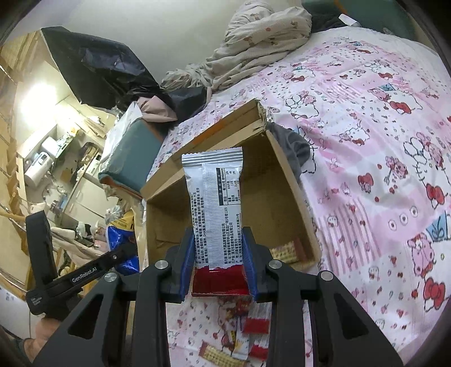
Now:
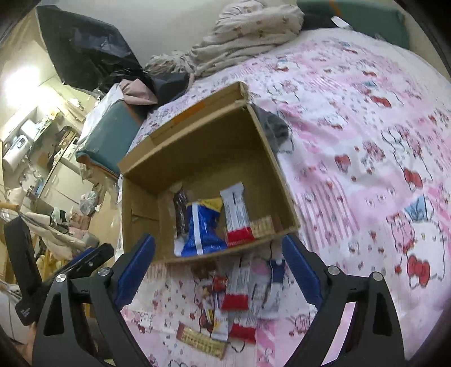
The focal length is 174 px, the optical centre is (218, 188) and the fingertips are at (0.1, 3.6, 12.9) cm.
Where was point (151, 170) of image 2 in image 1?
[175, 195]
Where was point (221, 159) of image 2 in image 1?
[243, 182]
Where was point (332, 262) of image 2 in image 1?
[352, 288]
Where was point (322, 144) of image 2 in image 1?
[344, 162]
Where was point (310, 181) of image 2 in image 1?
[333, 204]
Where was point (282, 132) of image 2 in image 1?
[303, 151]
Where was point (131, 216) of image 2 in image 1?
[156, 242]
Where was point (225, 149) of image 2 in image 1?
[247, 171]
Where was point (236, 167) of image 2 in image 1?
[259, 191]
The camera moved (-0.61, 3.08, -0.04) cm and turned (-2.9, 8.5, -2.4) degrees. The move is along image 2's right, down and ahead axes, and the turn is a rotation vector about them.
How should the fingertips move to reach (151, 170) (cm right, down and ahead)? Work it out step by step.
Match in image 1: (175, 195)
Lens distortion: too large to triangulate
Depth by eye ≈ 32.7 cm
Right of the camera ≈ -13.3 cm
Down from the camera ≈ -3.6 cm
Offset = (right, down, depth) - fingertips = (-13.3, -3.6, 32.7) - (0.1, 3.6, 12.9) = (-13.4, -7.2, 19.8) cm
Between the fingers? no
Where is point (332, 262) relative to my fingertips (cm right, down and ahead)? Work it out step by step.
Match in image 1: (352, 288)
Lens distortion: too large to triangulate
Depth by eye ≈ 18.0 cm
Right of the camera ≈ 15.3 cm
Down from the camera ≈ 10.0 cm
Offset = (right, down, depth) - fingertips = (15.3, 10.0, 18.0) - (0.1, 3.6, 12.9) = (15.2, 6.4, 5.1) cm
Between the fingers? no
